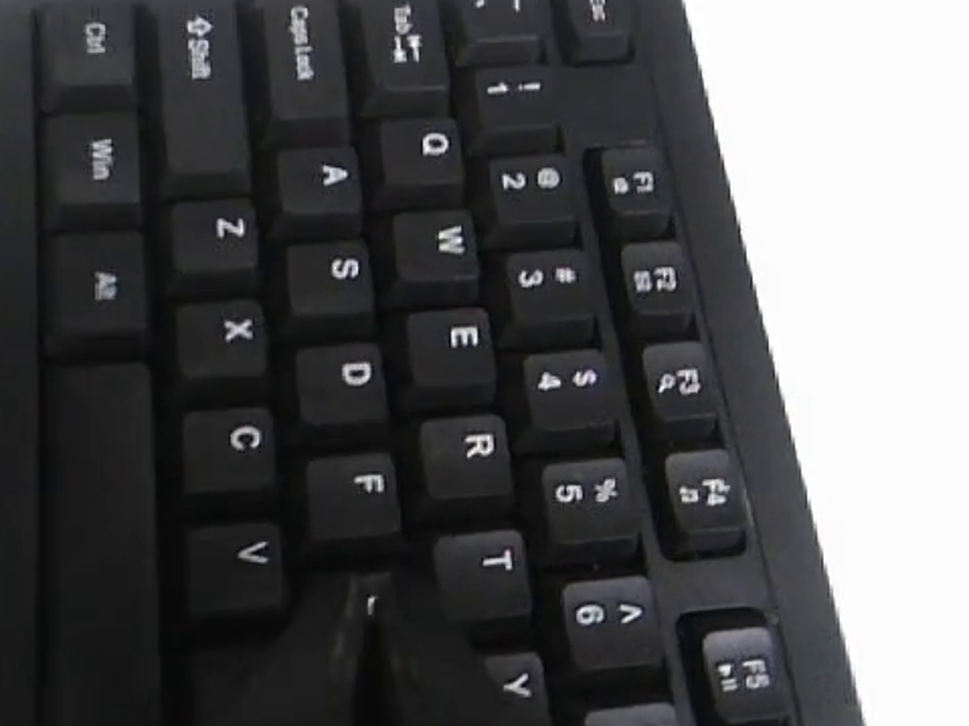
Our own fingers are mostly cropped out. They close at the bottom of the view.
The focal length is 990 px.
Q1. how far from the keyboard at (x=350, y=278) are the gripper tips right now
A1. 7.7 centimeters in a straight line.

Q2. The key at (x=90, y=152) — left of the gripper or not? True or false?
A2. true

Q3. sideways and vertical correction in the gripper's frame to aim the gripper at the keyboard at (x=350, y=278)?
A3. Shift 0.2 centimeters to the left and 3.7 centimeters up.

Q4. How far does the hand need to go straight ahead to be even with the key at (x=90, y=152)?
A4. 8.1 centimeters more.

